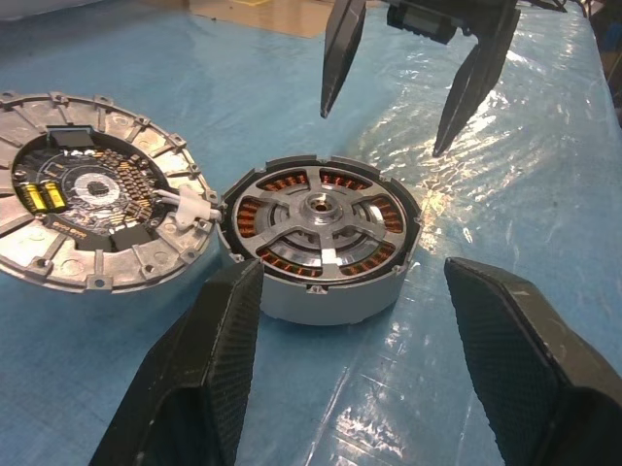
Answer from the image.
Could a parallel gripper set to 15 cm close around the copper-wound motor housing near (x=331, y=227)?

Yes

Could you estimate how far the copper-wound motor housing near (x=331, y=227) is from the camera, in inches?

6.8 in

